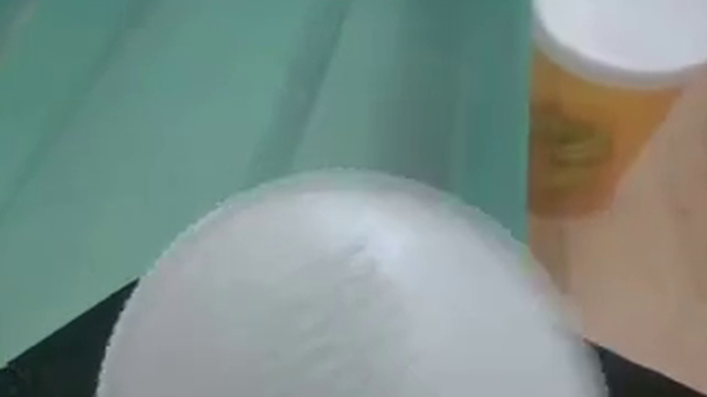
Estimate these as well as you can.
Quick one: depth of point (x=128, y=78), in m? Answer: Point (x=128, y=78) sits about 0.246 m away.
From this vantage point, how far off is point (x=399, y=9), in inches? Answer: Maybe 10.6 in.
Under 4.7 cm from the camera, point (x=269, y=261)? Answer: No.
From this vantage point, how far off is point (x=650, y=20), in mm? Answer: I'd estimate 178 mm.
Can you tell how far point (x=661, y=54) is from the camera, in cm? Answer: The depth is 17.4 cm.
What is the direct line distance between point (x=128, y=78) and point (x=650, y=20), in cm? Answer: I'd say 16.4 cm.
